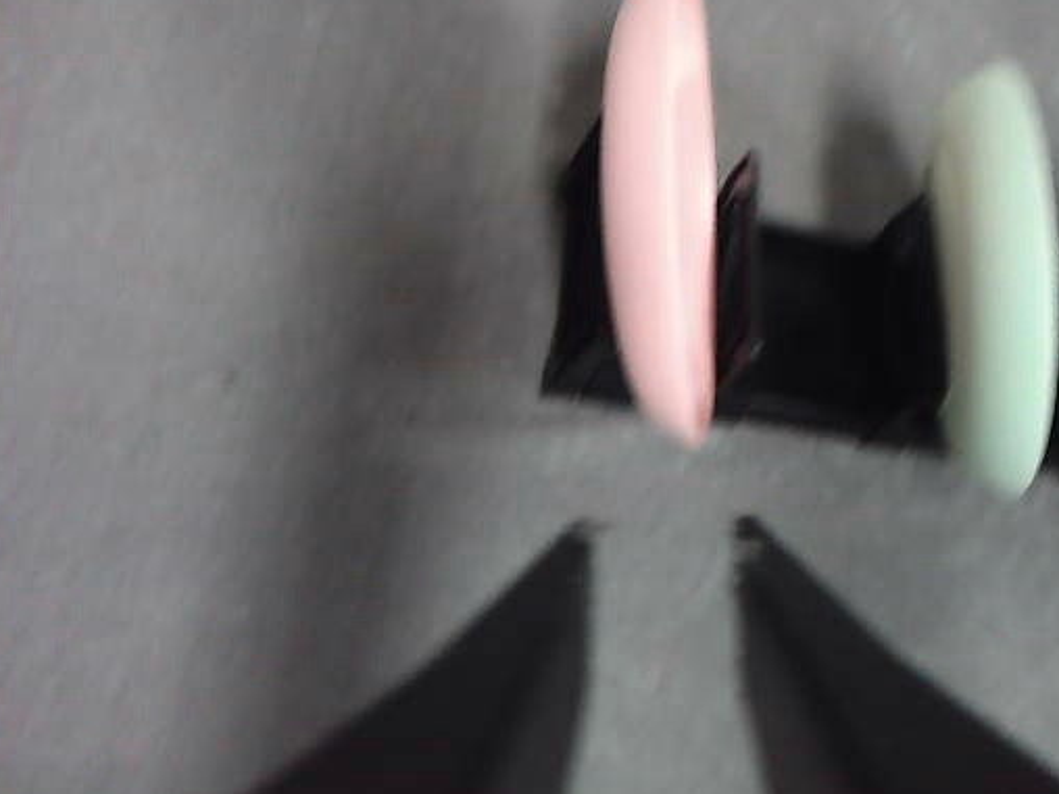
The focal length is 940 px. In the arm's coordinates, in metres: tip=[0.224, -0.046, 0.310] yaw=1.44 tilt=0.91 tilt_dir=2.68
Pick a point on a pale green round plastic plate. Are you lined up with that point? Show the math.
Pale green round plastic plate: pixel (991, 176)
Spot straight below the gripper: (379, 731)
Error right in the image ≈ 0.185 m
Error up in the image ≈ 0.193 m
Image right, in the arm's axes = (cos(yaw), sin(yaw)) = (cos(1.44), sin(1.44)) = (0.130, 0.991)
Image up, in the arm's axes = (-sin(yaw), cos(yaw)) = (-0.991, 0.130)
Move = error right · image right + error up · image up = 0.185 · (0.130, 0.991) + 0.193 · (-0.991, 0.130) = (-0.167, 0.208) m
New position = tip + move = (0.224, -0.046) + (-0.167, 0.208) = (0.057, 0.162) m
Length of the move = √((-0.167)² + 0.208²) = 0.267 m
Lined up (within 0.02 m)? 0.267 ≥ 0.02, so no
